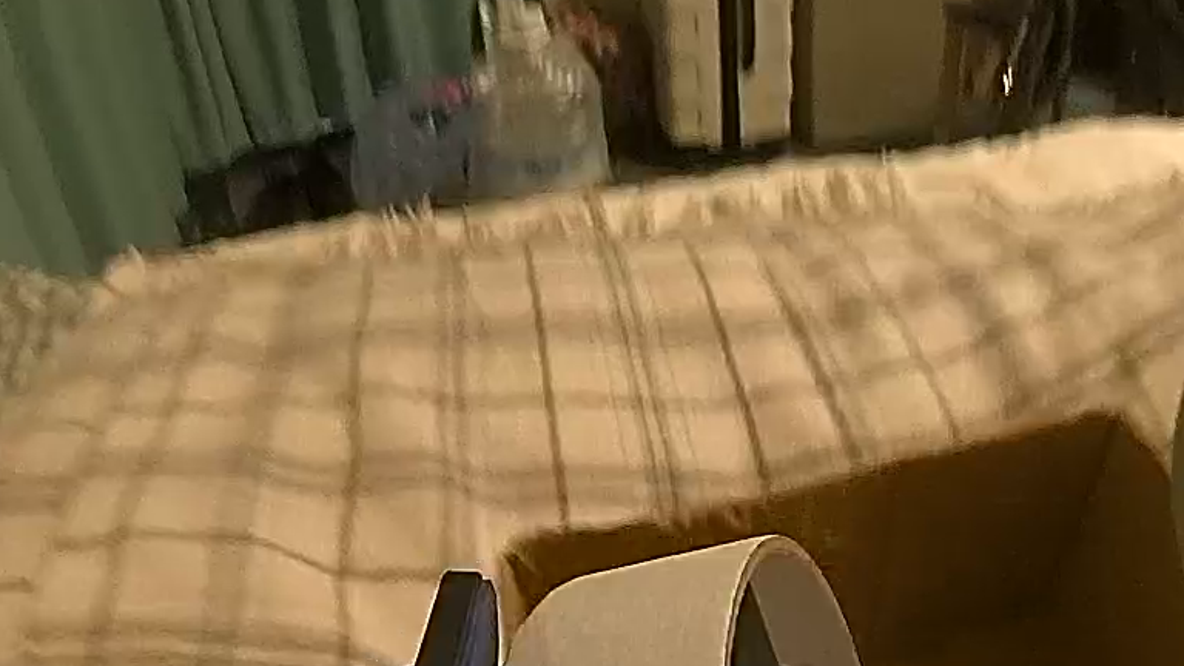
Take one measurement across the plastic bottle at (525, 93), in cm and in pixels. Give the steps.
Real span ≈ 21.3 cm
Opposite edges: (483, 93), (598, 93)
Span in pixels = 598 - 483 = 115 px
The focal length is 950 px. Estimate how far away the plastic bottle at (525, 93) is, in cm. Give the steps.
Depth = focal length · real span / span in pixels = 950 · 21.3 / 115 = 176.0 cm
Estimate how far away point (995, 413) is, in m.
0.406
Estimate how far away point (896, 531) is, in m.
0.297
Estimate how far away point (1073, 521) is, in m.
0.312
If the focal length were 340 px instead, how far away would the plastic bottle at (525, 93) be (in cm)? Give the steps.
Depth = focal length · real span / span in pixels = 340 · 21.3 / 115 = 63.0 cm
